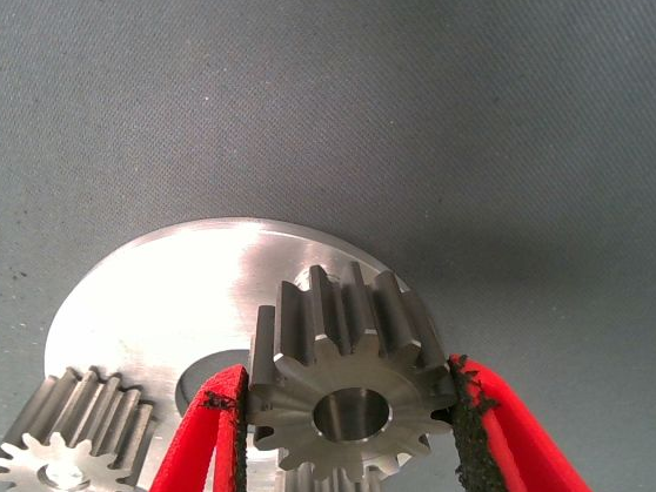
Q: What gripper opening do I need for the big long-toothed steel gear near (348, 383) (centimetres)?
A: around 3.7 cm
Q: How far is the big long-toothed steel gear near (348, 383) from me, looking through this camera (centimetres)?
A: around 8.4 cm
